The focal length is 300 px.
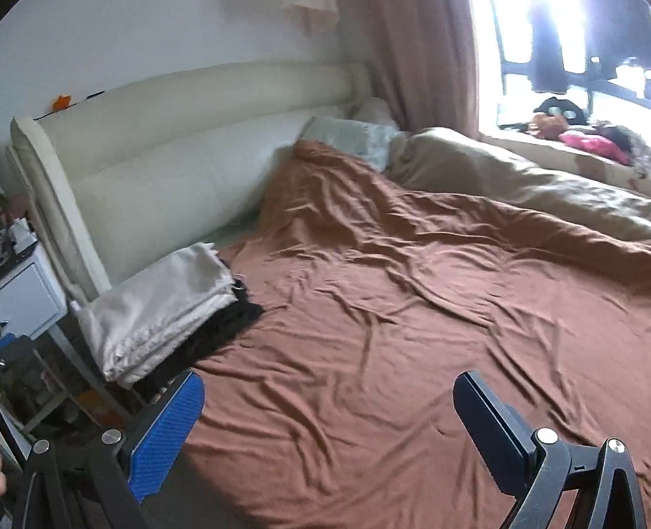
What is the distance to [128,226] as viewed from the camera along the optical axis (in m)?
0.878

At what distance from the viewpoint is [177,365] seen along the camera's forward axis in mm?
538

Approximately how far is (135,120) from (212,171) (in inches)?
15.69

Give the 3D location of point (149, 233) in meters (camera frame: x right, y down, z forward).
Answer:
(-0.620, -0.119, 0.942)

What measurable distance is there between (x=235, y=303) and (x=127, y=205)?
0.622 metres

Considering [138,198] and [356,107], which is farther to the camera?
[356,107]

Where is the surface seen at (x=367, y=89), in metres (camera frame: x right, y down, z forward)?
(0.218, -0.935, 1.409)

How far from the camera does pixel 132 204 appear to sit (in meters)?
0.889

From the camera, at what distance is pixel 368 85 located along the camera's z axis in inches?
55.02

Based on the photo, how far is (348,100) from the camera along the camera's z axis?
151.1 centimetres

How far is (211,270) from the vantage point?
2.156 ft

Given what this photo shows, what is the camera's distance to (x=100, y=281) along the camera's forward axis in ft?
2.606

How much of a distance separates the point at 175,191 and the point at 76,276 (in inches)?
19.11

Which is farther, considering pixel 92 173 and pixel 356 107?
pixel 356 107

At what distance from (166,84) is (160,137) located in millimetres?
255

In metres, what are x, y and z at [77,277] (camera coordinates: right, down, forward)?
(-0.791, 0.027, 0.728)

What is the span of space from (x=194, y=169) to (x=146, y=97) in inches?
14.96

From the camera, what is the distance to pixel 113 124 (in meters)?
0.819

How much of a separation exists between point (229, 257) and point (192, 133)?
1.916 ft

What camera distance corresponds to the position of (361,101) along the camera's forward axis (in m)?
1.461

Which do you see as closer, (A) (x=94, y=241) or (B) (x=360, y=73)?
(A) (x=94, y=241)
